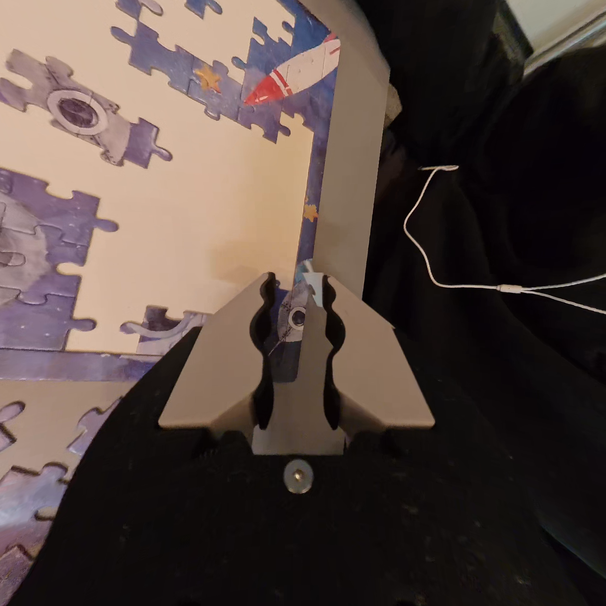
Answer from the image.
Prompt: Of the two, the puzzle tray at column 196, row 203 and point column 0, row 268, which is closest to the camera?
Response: Point column 0, row 268

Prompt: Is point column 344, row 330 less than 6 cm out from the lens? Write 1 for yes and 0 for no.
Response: 0

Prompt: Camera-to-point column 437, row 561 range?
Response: 4.0 cm

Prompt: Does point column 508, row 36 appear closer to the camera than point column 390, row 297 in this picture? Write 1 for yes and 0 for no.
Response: 0

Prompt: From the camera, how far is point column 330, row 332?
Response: 11.0 cm

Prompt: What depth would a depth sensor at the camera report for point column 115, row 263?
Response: 14.0 cm

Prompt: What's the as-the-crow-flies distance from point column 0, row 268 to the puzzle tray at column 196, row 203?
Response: 9.7 cm

